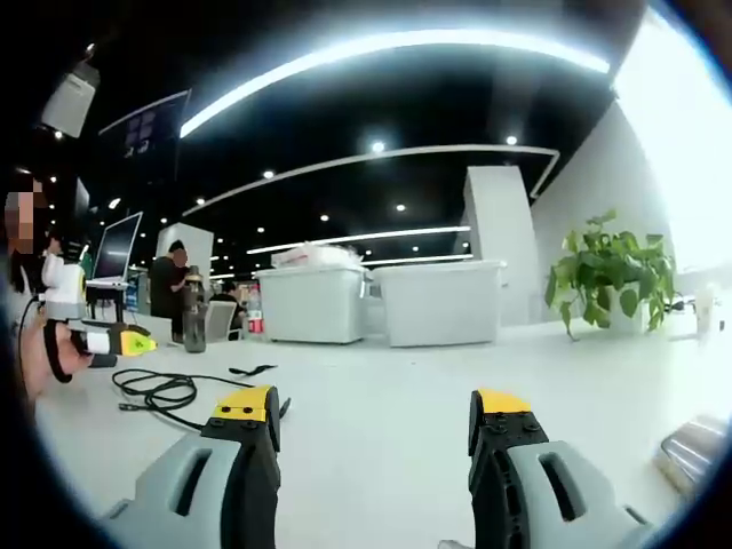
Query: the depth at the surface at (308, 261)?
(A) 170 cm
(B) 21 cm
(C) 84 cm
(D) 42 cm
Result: C
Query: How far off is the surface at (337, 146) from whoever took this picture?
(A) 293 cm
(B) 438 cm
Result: A
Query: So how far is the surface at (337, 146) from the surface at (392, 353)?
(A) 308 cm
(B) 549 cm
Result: A
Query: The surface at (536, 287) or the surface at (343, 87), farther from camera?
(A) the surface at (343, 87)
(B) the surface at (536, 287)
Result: B
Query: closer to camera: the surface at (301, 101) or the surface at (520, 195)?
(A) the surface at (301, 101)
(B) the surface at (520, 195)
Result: A
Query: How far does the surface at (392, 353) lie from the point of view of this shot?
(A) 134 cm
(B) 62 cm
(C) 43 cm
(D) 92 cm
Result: B
